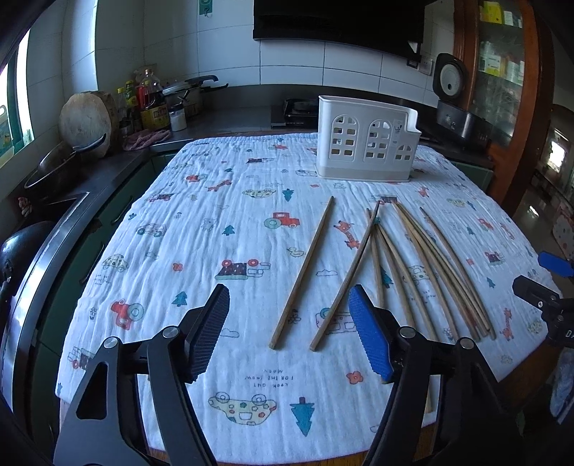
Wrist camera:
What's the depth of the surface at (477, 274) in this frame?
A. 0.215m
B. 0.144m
A
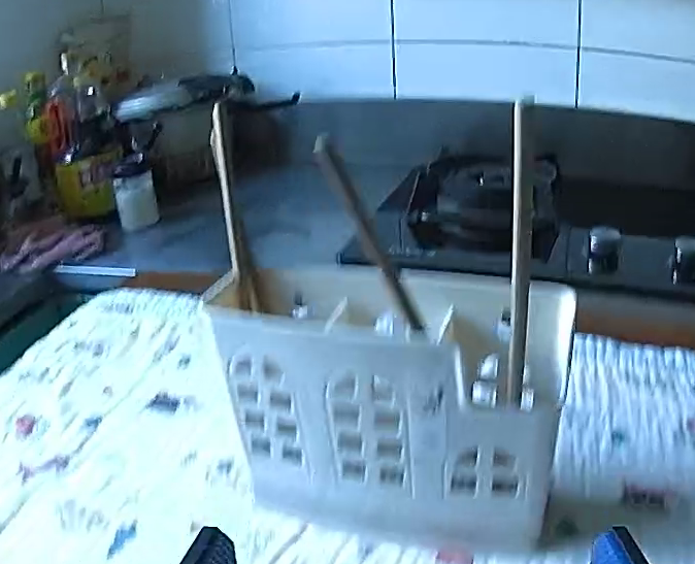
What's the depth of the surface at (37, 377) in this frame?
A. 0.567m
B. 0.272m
A
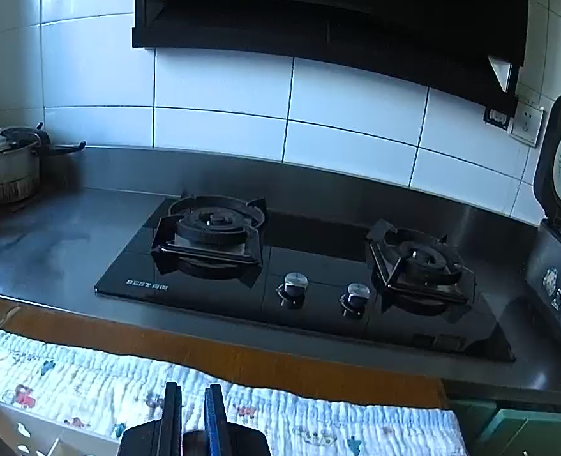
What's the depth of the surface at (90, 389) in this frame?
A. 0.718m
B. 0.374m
B
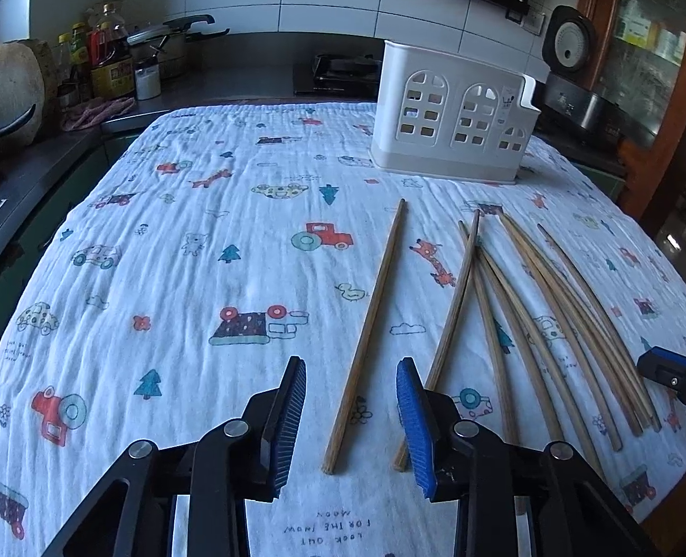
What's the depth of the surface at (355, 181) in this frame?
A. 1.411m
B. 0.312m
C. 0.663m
B
